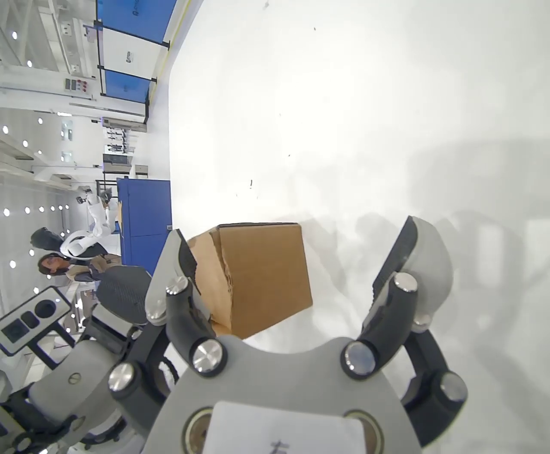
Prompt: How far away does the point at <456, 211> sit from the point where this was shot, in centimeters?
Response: approximately 10.9 cm

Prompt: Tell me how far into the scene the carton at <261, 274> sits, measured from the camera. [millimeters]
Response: approximately 156 mm

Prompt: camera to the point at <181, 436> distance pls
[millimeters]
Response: approximately 44 mm

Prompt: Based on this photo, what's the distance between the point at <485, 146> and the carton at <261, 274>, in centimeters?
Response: approximately 15.1 cm

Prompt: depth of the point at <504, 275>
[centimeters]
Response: approximately 9.4 cm

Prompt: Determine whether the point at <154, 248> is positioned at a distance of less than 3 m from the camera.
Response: yes

